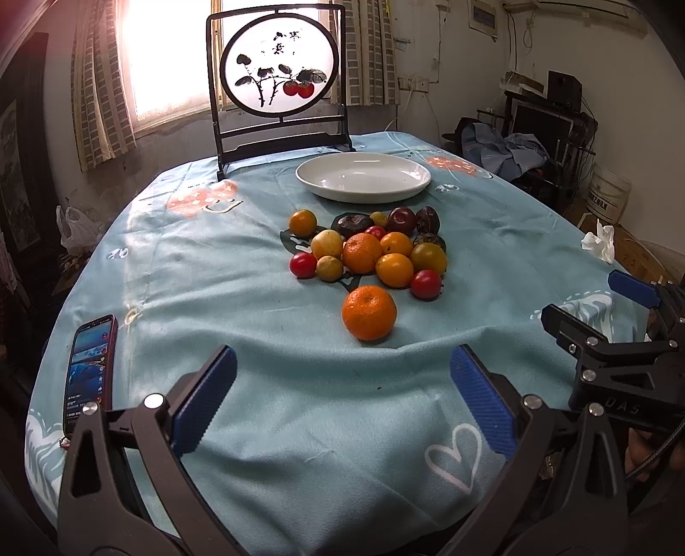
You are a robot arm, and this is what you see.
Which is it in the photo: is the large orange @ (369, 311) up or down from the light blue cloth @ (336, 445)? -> up
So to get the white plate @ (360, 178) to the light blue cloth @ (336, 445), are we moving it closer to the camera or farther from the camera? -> closer
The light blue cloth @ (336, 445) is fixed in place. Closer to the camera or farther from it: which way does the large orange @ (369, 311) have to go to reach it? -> closer
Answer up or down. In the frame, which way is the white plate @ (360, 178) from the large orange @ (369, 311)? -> up
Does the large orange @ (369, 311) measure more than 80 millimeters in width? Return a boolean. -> False
